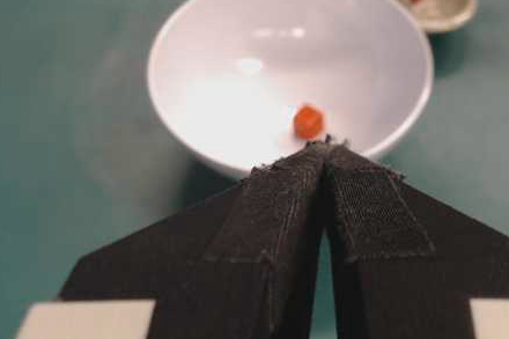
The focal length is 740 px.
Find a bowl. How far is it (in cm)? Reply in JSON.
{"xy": [231, 51], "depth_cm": 27.2}
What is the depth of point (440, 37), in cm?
30.9
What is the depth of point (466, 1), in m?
0.302
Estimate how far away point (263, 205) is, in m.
0.093
